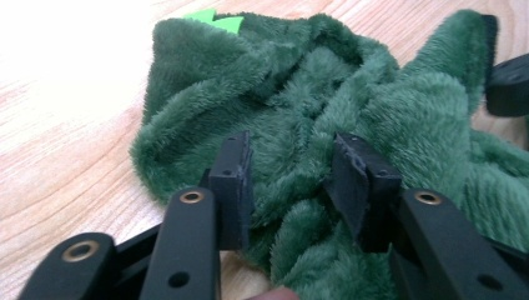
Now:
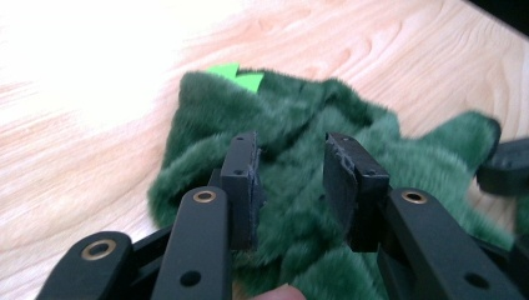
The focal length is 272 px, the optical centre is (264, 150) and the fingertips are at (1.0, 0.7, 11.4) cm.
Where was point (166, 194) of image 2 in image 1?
[151, 150]
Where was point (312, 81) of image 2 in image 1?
[297, 19]
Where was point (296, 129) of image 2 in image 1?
[284, 70]
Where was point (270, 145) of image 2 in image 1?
[257, 89]
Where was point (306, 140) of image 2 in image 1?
[296, 80]
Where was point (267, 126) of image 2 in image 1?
[252, 67]
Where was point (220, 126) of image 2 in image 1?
[201, 73]
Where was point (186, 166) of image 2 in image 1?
[168, 119]
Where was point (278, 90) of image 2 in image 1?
[261, 31]
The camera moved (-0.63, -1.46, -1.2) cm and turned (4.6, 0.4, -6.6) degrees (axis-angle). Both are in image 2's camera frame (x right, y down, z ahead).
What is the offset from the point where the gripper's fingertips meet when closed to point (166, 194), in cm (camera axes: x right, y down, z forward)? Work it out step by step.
In image 1: (151, 150)
Lens distortion: small
Without the rotation = (151, 150) rotated by (-4.6, -0.4, 6.6) degrees = (148, 159)
Disparity in y = 159 − 194 = -35 px
Pixels from centre = 159 − 150 = 9 px
Depth = (focal length × move down − pixels from centre × move ahead) / disparity = (272 × (-1.46) − 9 × (-1.2)) / (-35) = (-397.12 − (-10.8)) / (-35) = -386.32 / (-35) = 11.0 cm
Right of the camera = (x − centre x) × depth / focal length = (166 − 264) × 11.0 / 272 = -4.0 cm
Down from the camera = (y − centre y) × depth / focal length = (194 − 150) × 11.0 / 272 = 1.8 cm
From the fingertips = (right, down, depth) − fingertips = (-4.0, 1.8, 11.0) − (1.0, 0.7, 11.4) = (-5.0, 1.1, -0.4) cm
Is that point where the fingertips would close? maybe
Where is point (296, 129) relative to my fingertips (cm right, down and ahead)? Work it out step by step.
In image 1: (284, 70)
Lens distortion: small
Without the rotation = (284, 70) rotated by (-4.6, -0.4, 6.6) degrees = (289, 96)
Disparity in y = 96 − 129 = -33 px
Pixels from centre = 96 − 150 = -54 px
Depth = (focal length × move down − pixels from centre × move ahead) / disparity = (272 × (-1.46) − (-54) × (-1.2)) / (-33) = (-397.12 − 64.8) / (-33) = -461.92 / (-33) = 14.0 cm
Right of the camera = (x − centre x) × depth / focal length = (296 − 264) × 14.0 / 272 = 1.6 cm
Down from the camera = (y − centre y) × depth / focal length = (129 − 150) × 14.0 / 272 = -1.1 cm
From the fingertips = (right, down, depth) − fingertips = (1.6, -1.1, 14.0) − (1.0, 0.7, 11.4) = (0.6, -1.8, 2.6) cm
Is that point where the fingertips would close? no
